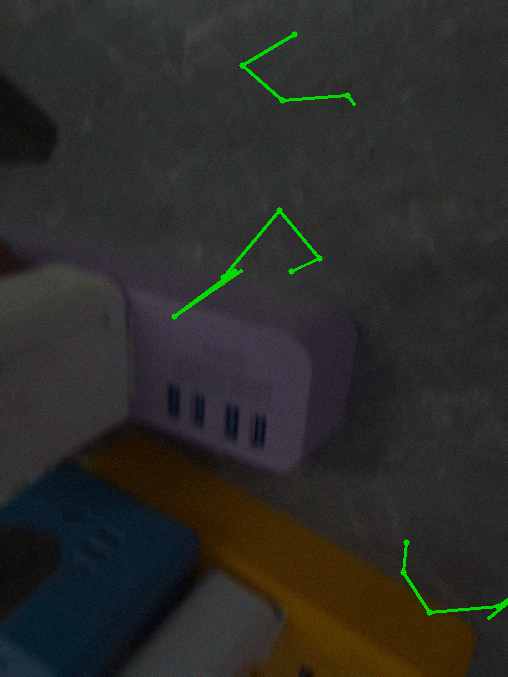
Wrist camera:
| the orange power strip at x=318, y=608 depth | 0.194 meters |
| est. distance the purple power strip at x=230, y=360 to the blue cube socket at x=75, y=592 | 0.084 meters |
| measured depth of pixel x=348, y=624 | 0.190 meters |
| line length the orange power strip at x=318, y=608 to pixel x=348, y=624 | 0.011 meters |
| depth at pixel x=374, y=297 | 0.177 meters |
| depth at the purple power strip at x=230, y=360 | 0.175 meters |
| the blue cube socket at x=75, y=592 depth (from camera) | 0.181 meters |
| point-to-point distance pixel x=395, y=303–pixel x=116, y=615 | 0.125 meters |
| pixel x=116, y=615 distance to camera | 0.179 meters |
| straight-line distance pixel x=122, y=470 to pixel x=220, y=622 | 0.071 meters |
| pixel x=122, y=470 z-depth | 0.235 meters |
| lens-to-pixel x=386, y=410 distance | 0.189 meters |
